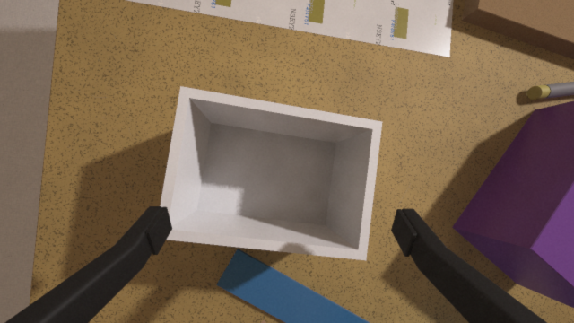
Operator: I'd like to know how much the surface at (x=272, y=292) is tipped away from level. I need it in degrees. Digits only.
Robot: 0
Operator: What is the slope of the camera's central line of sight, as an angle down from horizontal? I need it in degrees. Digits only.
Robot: 82
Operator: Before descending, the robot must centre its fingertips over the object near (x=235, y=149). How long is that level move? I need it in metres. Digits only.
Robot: 0.018
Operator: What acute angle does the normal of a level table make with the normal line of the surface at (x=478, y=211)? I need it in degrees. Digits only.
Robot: 90
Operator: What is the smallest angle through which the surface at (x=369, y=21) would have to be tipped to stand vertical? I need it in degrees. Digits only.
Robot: 90
